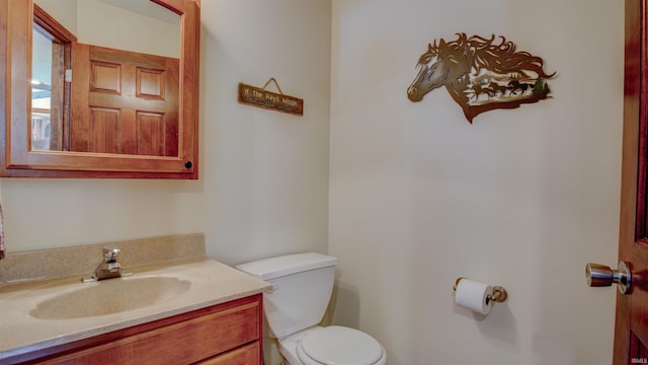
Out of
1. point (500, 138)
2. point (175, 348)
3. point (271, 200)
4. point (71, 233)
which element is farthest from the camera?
point (271, 200)

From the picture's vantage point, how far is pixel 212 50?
147 cm

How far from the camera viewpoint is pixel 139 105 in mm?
1255

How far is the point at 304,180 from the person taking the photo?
188cm

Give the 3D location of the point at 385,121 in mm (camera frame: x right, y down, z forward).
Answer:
(339, -339, 1759)

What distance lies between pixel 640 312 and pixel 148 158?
4.81 ft

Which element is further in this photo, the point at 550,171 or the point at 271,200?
the point at 271,200

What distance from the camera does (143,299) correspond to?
3.75ft

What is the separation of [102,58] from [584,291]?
1.99 m

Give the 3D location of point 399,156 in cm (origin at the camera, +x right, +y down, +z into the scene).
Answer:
(40, -14, 169)

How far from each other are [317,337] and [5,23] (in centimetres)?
160

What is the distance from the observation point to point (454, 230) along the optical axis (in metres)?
1.50

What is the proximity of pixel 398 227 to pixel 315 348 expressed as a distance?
28.3 inches

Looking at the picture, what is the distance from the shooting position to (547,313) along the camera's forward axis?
1257 millimetres

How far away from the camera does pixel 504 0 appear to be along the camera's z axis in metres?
1.35

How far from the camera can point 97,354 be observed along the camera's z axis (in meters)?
0.78

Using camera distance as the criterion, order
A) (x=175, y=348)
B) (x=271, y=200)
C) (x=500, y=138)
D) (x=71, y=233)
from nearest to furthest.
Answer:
(x=175, y=348) → (x=71, y=233) → (x=500, y=138) → (x=271, y=200)

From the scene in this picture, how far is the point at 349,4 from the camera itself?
192 cm

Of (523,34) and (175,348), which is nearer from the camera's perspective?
(175,348)

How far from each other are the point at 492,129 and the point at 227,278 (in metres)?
1.26

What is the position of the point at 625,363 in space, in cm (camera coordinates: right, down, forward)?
(64, 39, 68)

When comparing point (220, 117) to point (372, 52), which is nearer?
point (220, 117)

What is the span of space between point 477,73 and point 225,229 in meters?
1.37
